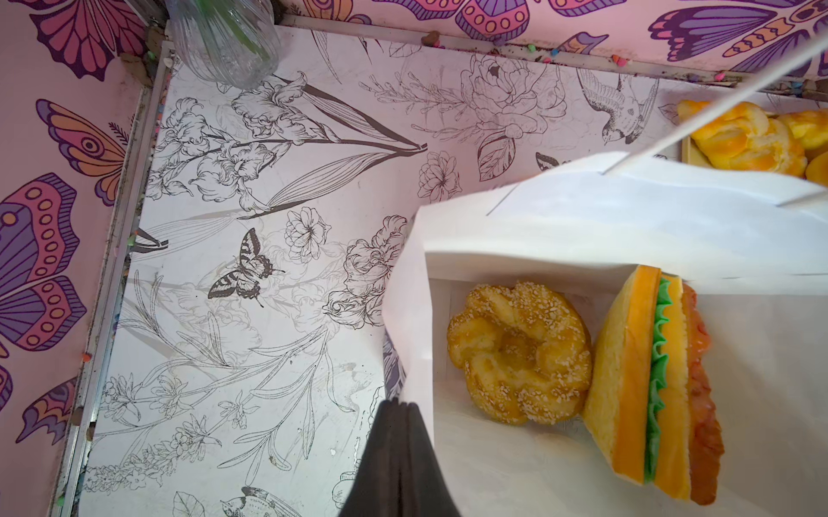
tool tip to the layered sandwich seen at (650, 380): 6.9 in.
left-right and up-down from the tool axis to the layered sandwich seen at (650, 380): 6.0 in right, 2.3 in down.
